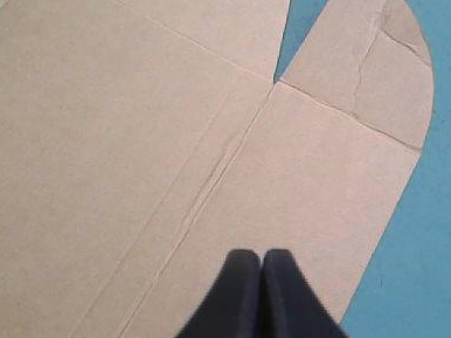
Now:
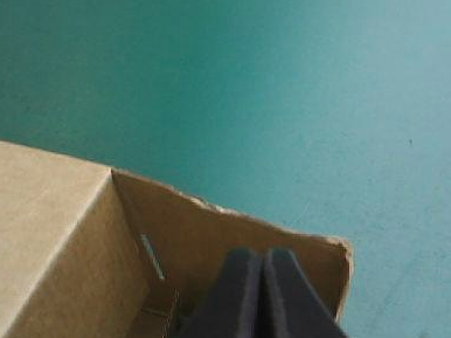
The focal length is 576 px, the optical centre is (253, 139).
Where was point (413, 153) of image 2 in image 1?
out of view
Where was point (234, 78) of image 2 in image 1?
out of view
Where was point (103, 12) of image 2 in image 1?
out of view
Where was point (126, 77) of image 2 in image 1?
out of view
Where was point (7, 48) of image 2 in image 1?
out of view
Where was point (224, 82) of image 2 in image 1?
out of view
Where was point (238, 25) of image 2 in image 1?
out of view
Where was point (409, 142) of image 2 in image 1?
out of view
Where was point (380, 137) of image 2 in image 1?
out of view
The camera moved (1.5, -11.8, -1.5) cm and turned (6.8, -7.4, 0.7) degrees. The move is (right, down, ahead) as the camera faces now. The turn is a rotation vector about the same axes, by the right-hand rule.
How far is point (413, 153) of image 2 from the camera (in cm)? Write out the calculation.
In image 1: out of view, so can't triangulate
Depth by eye ≈ 44.3 cm
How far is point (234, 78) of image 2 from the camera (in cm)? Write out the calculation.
In image 1: out of view, so can't triangulate
Depth by eye ≈ 49.0 cm
